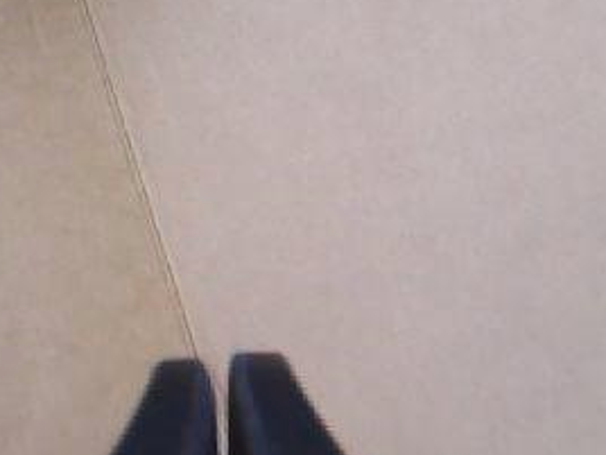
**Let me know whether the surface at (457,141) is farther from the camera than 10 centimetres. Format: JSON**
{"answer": true}

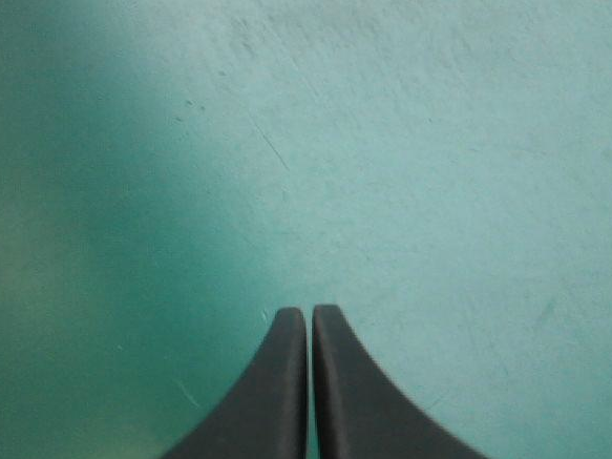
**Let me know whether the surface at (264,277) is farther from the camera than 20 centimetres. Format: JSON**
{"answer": true}

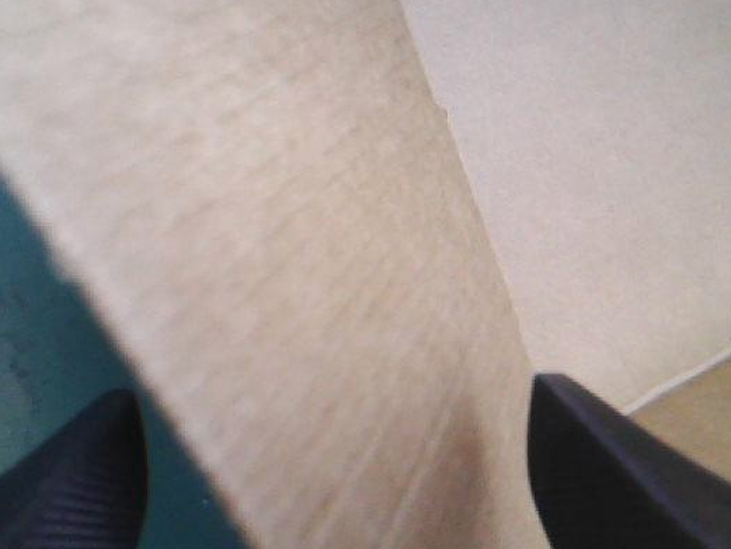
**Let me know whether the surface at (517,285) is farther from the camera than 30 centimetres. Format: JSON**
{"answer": false}

